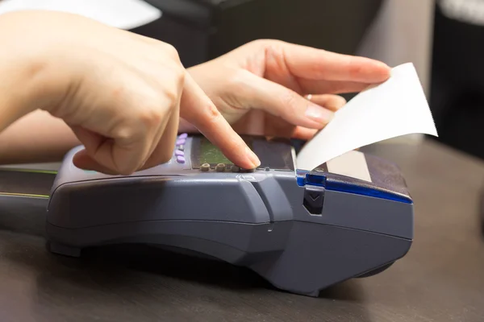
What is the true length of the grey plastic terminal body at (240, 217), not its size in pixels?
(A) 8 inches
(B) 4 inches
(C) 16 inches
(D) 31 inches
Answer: (A) 8 inches
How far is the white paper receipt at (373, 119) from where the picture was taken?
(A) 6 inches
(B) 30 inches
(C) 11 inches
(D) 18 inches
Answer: (D) 18 inches
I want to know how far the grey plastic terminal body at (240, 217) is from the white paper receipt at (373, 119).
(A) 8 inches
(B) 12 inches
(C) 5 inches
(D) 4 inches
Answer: (D) 4 inches
